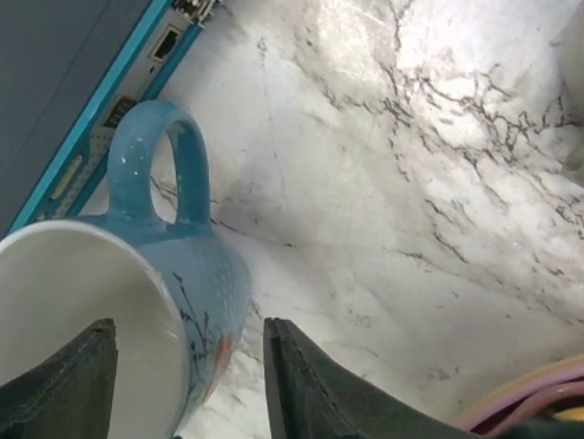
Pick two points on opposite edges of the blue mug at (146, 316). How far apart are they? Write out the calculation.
Real span: about 7.1 cm
Edge pixels: (49, 220), (215, 384)
Span in pixels = sqrt((215 - 49)^2 + (384 - 220)^2) = 233 px
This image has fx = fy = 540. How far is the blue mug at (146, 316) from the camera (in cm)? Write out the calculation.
Depth = focal length * real span / span in pixels = 540 * 7.1 / 233 = 16.5 cm
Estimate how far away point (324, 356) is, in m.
0.115
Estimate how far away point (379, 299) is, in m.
0.230
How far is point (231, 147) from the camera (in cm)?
24.5
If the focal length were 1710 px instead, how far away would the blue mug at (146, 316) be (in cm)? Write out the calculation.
Depth = focal length * real span / span in pixels = 1710 * 7.1 / 233 = 52.1 cm
